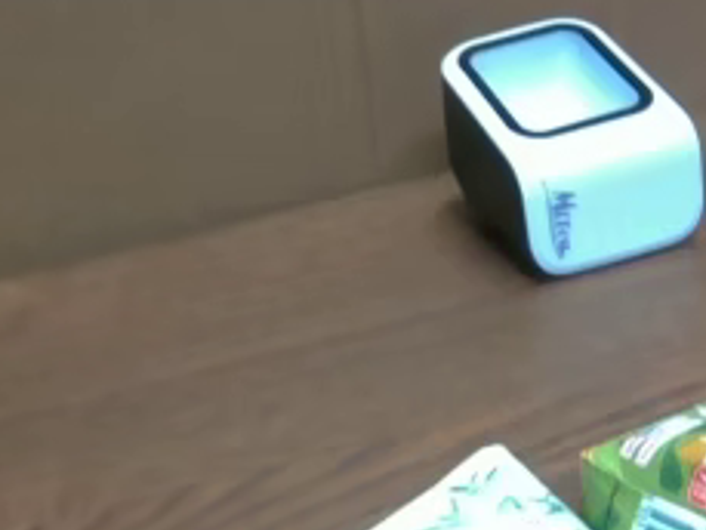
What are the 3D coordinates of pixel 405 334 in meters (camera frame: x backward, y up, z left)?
(-0.480, -0.033, -0.023)

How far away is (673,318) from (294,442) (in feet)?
0.573

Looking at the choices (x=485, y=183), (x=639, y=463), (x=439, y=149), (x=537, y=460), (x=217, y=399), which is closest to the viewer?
(x=639, y=463)

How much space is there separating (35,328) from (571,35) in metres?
0.324

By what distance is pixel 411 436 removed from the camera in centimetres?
40.5

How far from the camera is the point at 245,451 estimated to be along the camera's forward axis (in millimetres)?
410

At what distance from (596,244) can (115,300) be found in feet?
0.833

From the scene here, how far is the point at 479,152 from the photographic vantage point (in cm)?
52.7

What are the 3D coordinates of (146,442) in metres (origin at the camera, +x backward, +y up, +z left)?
(-0.426, -0.077, 0.090)

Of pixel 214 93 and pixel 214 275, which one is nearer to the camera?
pixel 214 275

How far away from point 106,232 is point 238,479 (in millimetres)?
278

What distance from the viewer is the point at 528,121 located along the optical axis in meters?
0.507

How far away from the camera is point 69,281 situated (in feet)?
1.914

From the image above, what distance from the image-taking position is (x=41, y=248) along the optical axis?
0.618m

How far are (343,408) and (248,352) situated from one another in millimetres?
74

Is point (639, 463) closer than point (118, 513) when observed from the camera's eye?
Yes

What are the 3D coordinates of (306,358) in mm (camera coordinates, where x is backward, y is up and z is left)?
(-470, -44, 23)

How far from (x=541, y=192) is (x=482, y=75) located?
0.082m

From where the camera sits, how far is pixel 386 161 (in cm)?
64.9

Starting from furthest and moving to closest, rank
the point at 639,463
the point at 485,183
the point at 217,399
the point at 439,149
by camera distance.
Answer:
1. the point at 439,149
2. the point at 485,183
3. the point at 217,399
4. the point at 639,463

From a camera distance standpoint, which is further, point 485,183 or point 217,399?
point 485,183

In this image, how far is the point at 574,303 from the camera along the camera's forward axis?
18.99 inches

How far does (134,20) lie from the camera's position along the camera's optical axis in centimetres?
58.0
